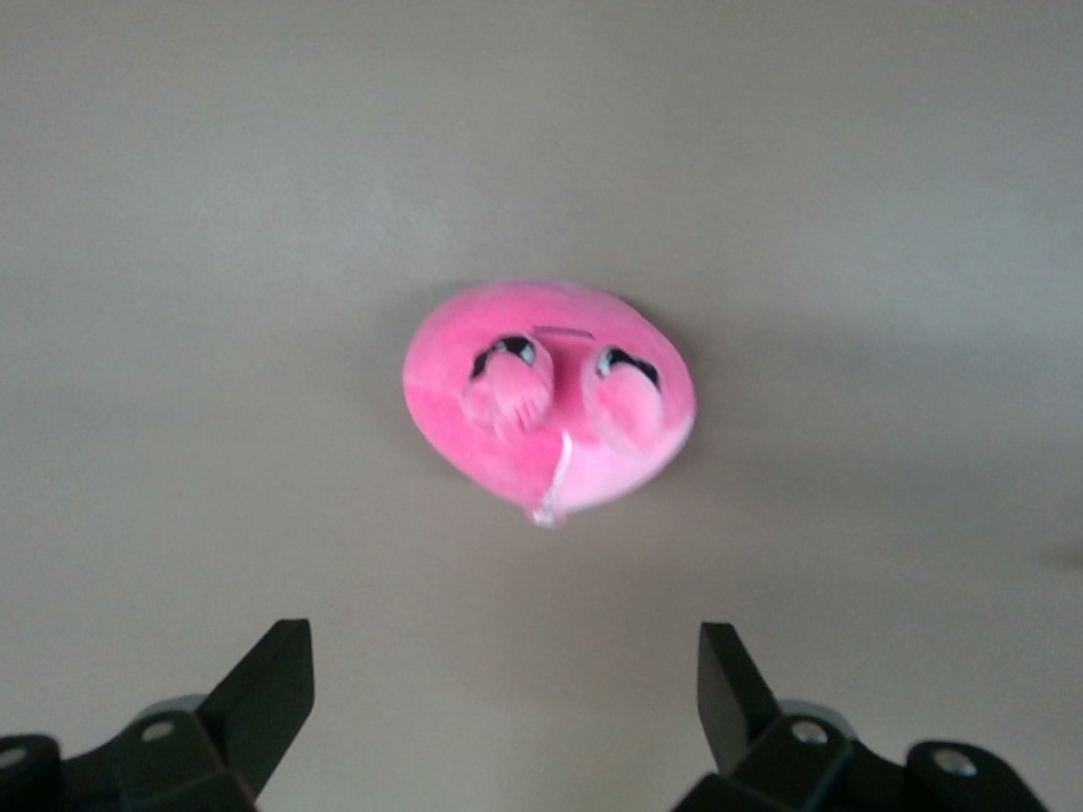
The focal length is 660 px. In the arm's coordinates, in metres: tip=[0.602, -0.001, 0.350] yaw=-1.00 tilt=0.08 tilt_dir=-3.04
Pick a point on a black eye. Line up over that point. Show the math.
Black eye: pixel (615, 356)
Spot straight below the gripper: (542, 463)
Gap right in the picture ≈ 0.040 m
Gap up in the picture ≈ 0.062 m
Picture right, in the arm's axes = (cos(yaw), sin(yaw)) = (cos(-1.00), sin(-1.00)) = (0.540, -0.841)
Picture up, in the arm's axes = (-sin(yaw), cos(yaw)) = (0.841, 0.540)
Move = gap right · picture right + gap up · picture up = 0.040 · (0.540, -0.841) + 0.062 · (0.841, 0.540) = (0.074, 0.000) m
Goal = tip + move = (0.602, -0.001) + (0.074, 0.000) = (0.676, -0.001) m
Distance to move = √(0.074² + 0.000²) = 0.074 m
Lined up before moving (within 0.02 m)? 0.074 ≥ 0.02, so no
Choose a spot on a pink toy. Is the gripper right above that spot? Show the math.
Pink toy: pixel (547, 389)
Spot straight below the gripper: (542, 463)
Gap right in the picture ≈ 0.005 m
Gap up in the picture ≈ 0.047 m
Picture right, in the arm's axes = (cos(yaw), sin(yaw)) = (cos(-1.00), sin(-1.00)) = (0.540, -0.841)
Picture up, in the arm's axes = (-sin(yaw), cos(yaw)) = (0.841, 0.540)
Move = gap right · picture right + gap up · picture up = 0.005 · (0.540, -0.841) + 0.047 · (0.841, 0.540) = (0.042, 0.021) m
Goal = tip + move = (0.602, -0.001) + (0.042, 0.021) = (0.644, 0.020) m
Distance to move = √(0.042² + 0.021²) = 0.047 m
Lined up (within 0.02 m)? 0.047 ≥ 0.02, so no
